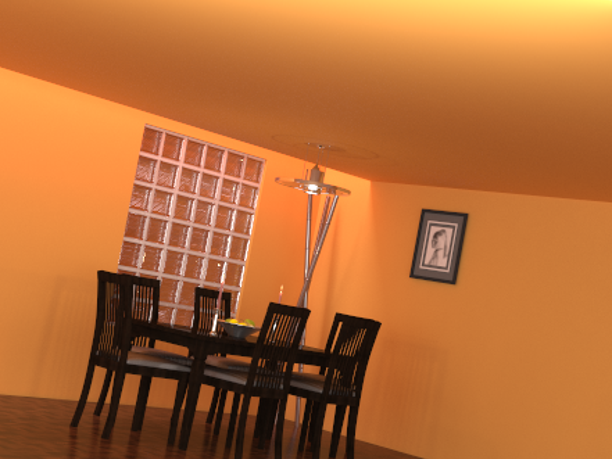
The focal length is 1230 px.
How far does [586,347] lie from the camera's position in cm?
711

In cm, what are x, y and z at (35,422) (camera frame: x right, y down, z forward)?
(-134, 95, 602)

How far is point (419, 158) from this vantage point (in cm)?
677

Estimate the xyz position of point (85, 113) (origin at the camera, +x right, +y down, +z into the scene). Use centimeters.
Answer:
(-128, -68, 711)

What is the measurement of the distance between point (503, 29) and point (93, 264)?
4.16m

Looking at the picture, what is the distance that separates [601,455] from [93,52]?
3676 mm

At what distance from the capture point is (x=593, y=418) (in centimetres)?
700

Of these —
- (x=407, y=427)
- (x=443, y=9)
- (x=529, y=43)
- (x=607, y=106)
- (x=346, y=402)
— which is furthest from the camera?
(x=407, y=427)

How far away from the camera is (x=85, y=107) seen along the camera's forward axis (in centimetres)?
711

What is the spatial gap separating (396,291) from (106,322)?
2.54 metres

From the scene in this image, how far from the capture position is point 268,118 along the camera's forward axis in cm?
627

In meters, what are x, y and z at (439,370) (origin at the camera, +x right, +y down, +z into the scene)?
(0.83, 0.89, 7.75)

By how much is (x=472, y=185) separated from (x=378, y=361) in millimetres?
1367

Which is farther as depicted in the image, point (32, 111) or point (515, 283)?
point (515, 283)

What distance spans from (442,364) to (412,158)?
61.6 inches

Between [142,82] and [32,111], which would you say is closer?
[142,82]

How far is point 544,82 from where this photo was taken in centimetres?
421

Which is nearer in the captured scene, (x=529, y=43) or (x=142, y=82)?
(x=529, y=43)

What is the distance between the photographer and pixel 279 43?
4356 millimetres

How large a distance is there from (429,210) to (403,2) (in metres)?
4.56

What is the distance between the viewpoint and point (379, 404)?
801cm

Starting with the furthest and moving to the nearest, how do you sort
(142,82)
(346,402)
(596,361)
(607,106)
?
(596,361), (346,402), (142,82), (607,106)

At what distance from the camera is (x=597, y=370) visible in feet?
23.1
